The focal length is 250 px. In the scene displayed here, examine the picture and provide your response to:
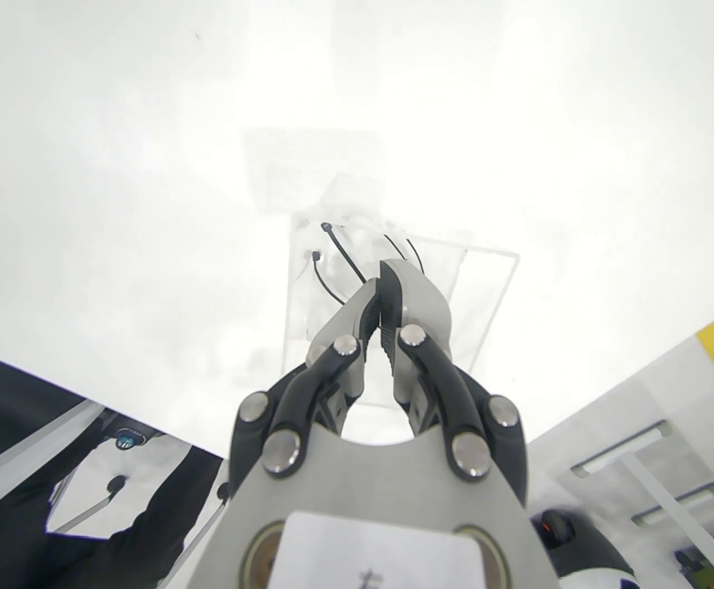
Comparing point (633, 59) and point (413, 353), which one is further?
point (633, 59)

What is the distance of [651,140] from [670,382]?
156.5cm

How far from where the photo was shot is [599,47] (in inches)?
4.47

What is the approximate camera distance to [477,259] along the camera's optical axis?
0.493 feet

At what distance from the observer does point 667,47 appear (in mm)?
114

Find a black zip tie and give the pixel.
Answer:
(340, 249)

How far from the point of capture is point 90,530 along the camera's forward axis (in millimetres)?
1364

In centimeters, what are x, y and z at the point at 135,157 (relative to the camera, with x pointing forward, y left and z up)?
(12.3, 12.0, 5.8)

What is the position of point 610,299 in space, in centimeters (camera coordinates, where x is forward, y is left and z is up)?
(16.5, -15.4, -1.6)

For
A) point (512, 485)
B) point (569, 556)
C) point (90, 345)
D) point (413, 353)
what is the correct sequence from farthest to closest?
point (569, 556) > point (90, 345) > point (413, 353) > point (512, 485)

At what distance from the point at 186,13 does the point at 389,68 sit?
87 mm

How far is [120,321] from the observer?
0.155 meters

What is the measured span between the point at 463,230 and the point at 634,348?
0.163 m

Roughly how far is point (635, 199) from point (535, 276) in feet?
0.215

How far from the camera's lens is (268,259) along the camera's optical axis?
14.5cm

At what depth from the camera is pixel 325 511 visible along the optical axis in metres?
0.050

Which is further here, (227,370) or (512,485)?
(227,370)

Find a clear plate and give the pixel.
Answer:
(473, 279)

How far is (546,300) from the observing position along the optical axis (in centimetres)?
16.3
